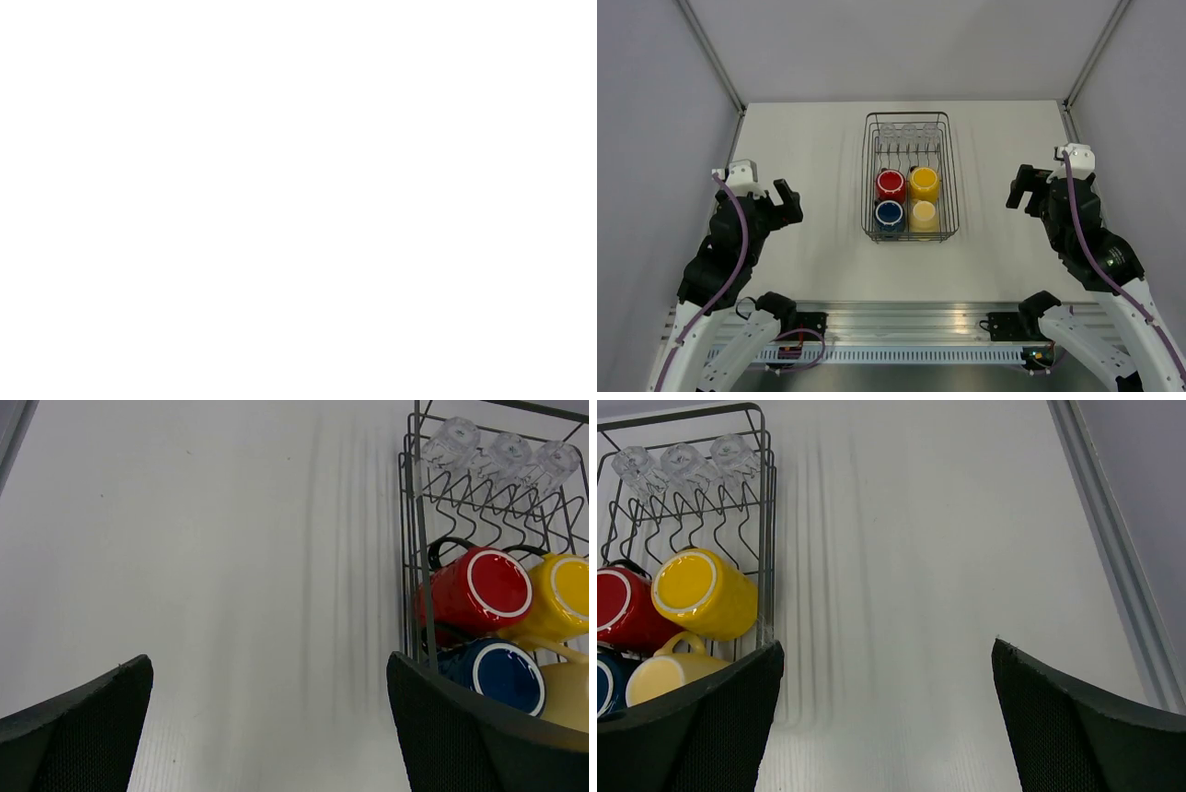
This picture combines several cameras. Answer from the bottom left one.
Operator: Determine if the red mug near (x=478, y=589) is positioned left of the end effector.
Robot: No
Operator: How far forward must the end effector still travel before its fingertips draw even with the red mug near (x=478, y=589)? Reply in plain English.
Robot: Ignoring sideways offset, the red mug near (x=478, y=589) is ahead of the fingertips along the gripper's axis by 172 mm.
